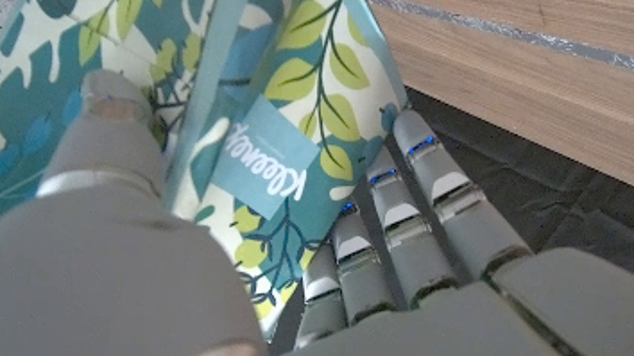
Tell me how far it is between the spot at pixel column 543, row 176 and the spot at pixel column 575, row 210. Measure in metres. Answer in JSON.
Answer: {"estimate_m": 0.068}
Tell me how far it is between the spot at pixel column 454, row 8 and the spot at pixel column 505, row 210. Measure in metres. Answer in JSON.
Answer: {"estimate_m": 0.306}
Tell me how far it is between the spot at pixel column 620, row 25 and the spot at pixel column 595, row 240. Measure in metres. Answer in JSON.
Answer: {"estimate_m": 0.325}
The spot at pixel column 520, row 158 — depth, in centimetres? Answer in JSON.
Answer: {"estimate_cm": 61.3}
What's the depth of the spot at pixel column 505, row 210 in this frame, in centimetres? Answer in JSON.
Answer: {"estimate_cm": 59.9}
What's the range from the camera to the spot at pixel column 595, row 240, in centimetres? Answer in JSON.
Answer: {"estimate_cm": 50.7}
